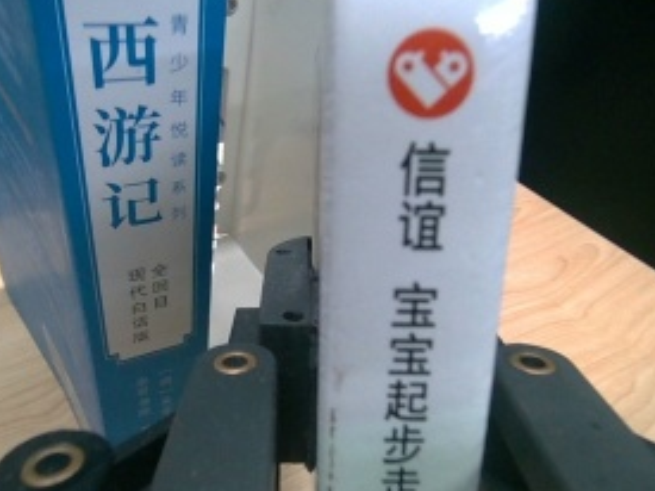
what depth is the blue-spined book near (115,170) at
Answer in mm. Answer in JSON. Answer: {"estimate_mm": 86}
